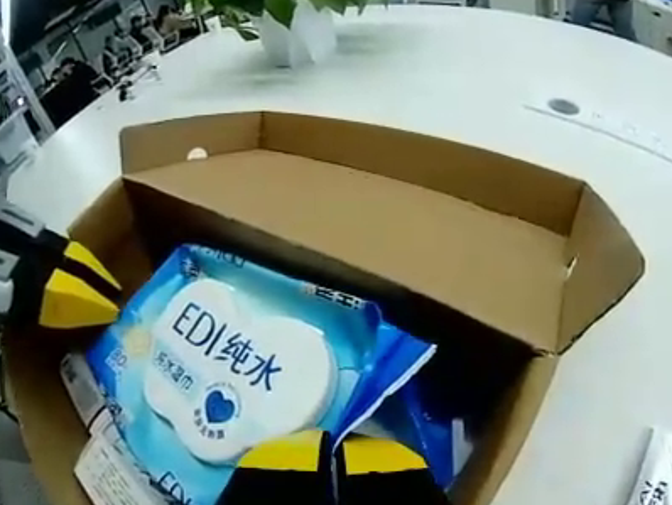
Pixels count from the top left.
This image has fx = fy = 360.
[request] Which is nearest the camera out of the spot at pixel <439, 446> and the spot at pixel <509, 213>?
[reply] spot at pixel <439, 446>
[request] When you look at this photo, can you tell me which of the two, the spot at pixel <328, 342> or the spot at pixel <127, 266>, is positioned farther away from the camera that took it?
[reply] spot at pixel <127, 266>
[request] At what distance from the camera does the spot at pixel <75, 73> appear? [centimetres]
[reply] 196.1
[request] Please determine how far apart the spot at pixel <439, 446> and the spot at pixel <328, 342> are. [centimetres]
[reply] 6.1
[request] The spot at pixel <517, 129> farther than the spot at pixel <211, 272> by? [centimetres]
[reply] 12.4
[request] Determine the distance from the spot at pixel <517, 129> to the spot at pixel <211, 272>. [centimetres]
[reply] 31.9
